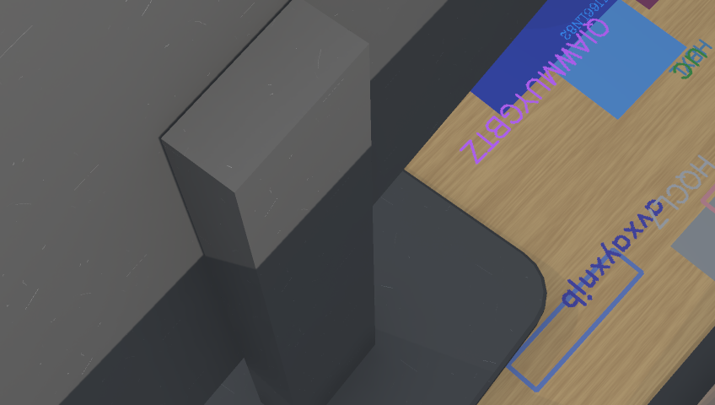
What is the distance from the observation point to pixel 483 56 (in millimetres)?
520

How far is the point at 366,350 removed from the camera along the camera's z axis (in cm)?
55.0

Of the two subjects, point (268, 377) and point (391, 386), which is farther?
point (391, 386)

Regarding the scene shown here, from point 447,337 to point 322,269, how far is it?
0.555 ft

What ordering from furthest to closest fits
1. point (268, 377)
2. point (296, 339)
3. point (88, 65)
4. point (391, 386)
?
point (391, 386), point (268, 377), point (296, 339), point (88, 65)

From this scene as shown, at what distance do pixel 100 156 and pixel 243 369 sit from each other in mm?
285

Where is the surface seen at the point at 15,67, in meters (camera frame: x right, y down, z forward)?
(-0.068, -0.027, 0.233)

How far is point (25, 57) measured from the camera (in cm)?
23.4

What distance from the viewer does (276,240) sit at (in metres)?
0.345

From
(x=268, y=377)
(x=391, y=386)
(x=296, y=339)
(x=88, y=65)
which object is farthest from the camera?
(x=391, y=386)

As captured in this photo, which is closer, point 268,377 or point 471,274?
point 268,377

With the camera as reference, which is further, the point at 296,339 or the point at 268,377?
the point at 268,377

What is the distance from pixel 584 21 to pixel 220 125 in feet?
1.254

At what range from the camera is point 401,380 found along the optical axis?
55.1 centimetres

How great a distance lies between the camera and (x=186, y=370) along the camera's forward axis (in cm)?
43.5

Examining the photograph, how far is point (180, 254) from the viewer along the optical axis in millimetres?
363

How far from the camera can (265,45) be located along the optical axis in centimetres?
31.2

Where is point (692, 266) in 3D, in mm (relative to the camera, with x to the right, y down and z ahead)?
(166, 32, 582)

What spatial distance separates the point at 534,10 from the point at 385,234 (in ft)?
0.428

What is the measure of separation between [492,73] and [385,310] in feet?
0.487

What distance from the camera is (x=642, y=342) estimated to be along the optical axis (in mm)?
567

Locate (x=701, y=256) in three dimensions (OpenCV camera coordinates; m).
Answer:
(0.171, 0.027, 0.584)

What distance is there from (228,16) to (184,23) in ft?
0.063
